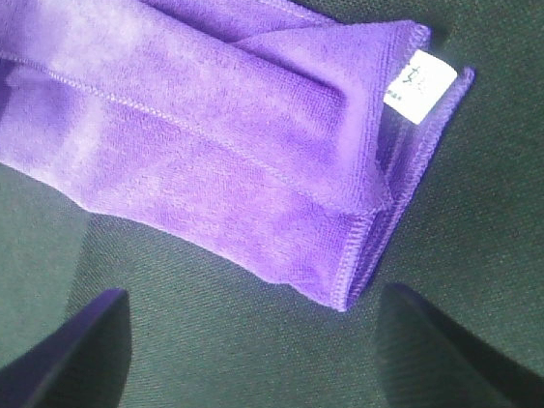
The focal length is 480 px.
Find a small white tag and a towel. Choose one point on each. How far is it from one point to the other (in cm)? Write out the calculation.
Small white tag: pixel (425, 78), depth ≈ 18.7 cm
Towel: pixel (210, 112), depth ≈ 21.7 cm
Difference in the image plane ≈ 8.6 cm
Depth difference = 21.7 - 18.7 = 3.0 cm
Straight-line distance = sqrt(difference in the image plane^2 + depth difference^2) = sqrt(8.6^2 + 3.0^2) = 9.1 cm
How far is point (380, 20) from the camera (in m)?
0.197
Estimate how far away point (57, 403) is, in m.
0.079
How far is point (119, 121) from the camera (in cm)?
24.1
